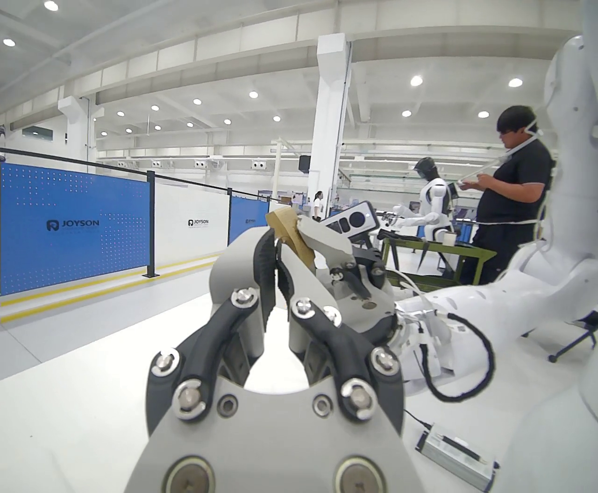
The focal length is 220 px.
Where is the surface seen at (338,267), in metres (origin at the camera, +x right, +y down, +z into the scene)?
(0.042, 0.013, 0.169)

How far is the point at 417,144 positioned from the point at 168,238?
6.217 meters

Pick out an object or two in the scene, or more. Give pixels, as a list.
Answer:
- key (278, 242)

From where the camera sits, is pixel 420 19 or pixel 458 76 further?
pixel 458 76

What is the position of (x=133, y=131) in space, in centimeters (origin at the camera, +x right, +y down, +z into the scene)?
(-482.0, -380.8, 694.0)

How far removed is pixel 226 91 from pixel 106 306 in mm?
5761

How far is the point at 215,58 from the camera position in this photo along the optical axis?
4.367 metres

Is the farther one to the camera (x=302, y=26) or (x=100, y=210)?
(x=302, y=26)

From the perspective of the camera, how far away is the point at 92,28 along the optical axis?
405.7 centimetres

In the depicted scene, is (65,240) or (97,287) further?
(97,287)

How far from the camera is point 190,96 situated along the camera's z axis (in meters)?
5.683

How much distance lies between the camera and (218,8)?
3646 millimetres

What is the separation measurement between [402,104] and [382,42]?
1.788 m

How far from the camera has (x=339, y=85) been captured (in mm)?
4095

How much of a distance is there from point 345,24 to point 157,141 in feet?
20.389

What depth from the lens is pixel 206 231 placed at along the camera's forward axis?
3.306 m

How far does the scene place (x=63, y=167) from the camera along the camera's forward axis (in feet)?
5.592

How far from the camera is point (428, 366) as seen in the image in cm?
22.8
